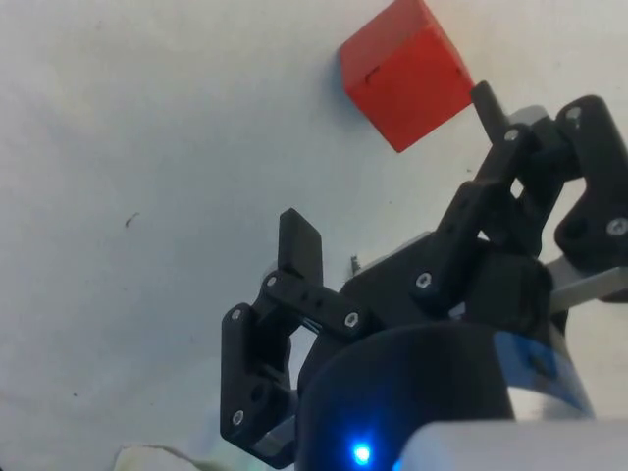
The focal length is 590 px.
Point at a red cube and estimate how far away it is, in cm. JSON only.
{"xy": [406, 75], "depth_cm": 28.7}
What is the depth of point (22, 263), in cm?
43.0
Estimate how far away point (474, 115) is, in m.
0.359
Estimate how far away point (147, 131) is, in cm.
36.1
